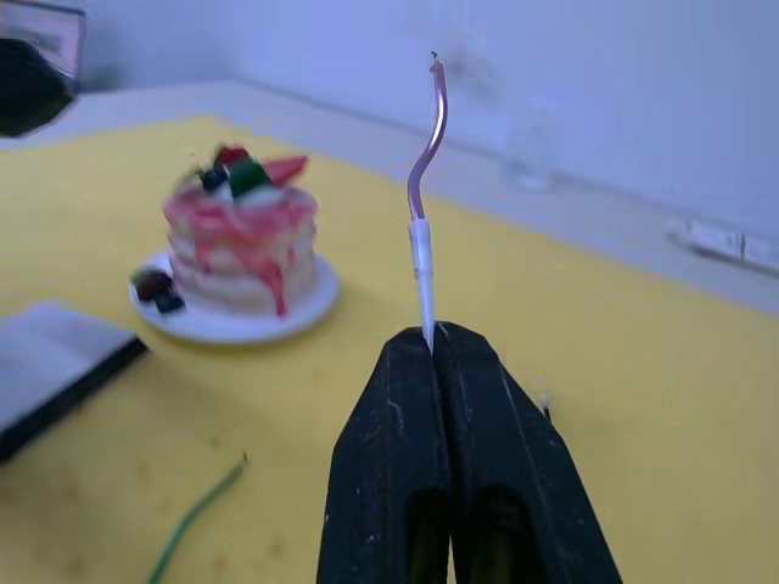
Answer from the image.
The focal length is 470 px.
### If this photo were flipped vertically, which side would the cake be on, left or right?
Left

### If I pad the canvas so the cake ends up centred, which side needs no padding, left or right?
Right

